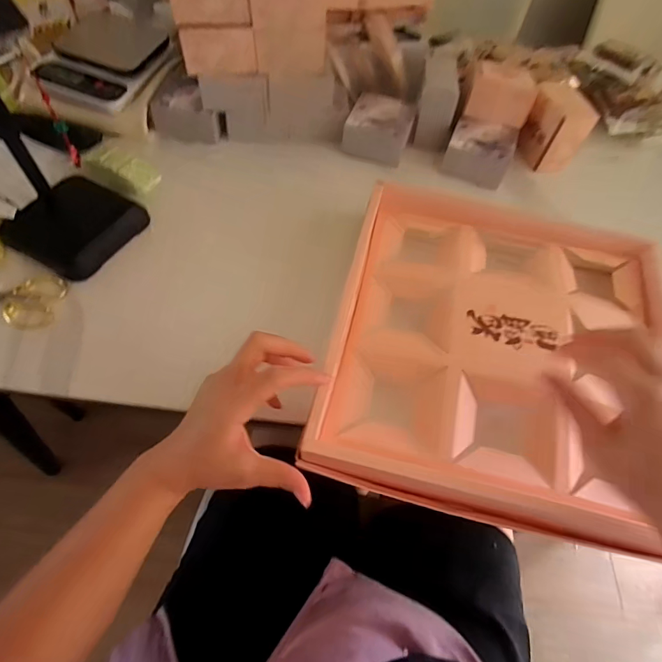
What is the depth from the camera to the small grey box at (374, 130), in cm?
60.3
